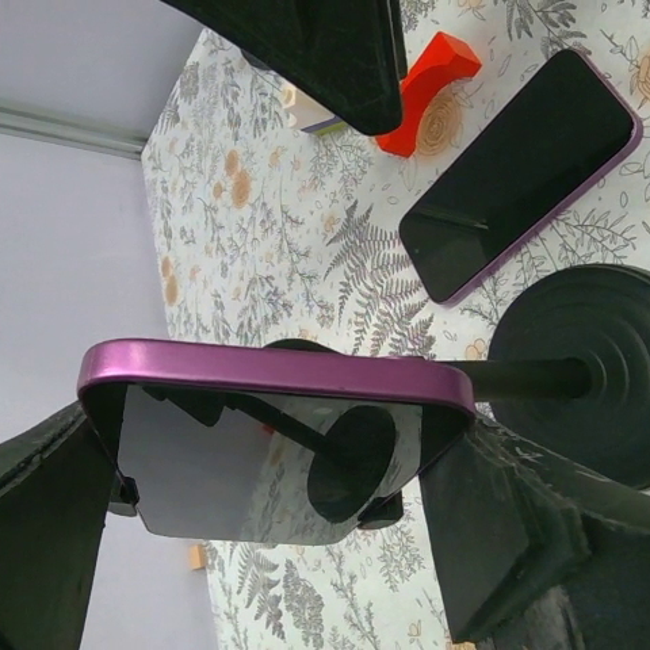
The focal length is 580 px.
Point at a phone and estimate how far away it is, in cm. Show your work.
Position in the image: (564, 132)
Opposite edges: (414, 266), (610, 87)
Span in pixels = √((610 - 414)² + (266 - 87)²) = 265 px
Real span ≈ 14.4 cm
Depth = focal length · real span / span in pixels = 580 · 14.4 / 265 = 31.5 cm
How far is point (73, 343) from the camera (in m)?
0.70
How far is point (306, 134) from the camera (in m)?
0.51
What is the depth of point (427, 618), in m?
0.38
